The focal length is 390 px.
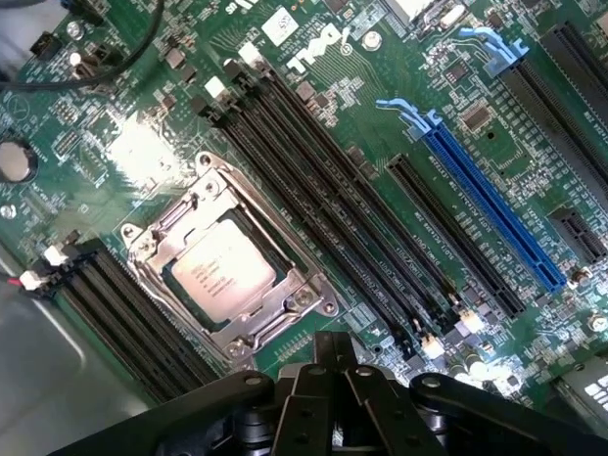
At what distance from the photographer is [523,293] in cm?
17.9

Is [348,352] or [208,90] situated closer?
[348,352]

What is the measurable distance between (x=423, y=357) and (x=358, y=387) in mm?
84

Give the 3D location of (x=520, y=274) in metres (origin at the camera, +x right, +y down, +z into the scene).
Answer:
(0.100, 0.022, 0.178)

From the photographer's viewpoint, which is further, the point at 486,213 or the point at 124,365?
the point at 124,365

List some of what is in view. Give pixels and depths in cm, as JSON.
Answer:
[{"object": "cpu", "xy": [221, 272], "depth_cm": 18.7}]

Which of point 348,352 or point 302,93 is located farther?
point 302,93

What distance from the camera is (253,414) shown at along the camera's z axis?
0.10 meters

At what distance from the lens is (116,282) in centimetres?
20.1

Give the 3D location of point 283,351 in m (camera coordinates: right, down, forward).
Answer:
(-0.011, 0.064, 0.197)

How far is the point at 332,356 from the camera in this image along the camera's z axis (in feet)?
0.40

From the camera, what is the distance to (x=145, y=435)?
0.08 m

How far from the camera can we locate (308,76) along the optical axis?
17.6 centimetres

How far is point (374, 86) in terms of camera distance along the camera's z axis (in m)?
0.17

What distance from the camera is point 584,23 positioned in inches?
6.30

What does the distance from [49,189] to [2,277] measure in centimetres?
5.1

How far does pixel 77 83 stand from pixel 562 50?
20.3cm

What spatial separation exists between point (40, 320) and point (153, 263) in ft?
0.23
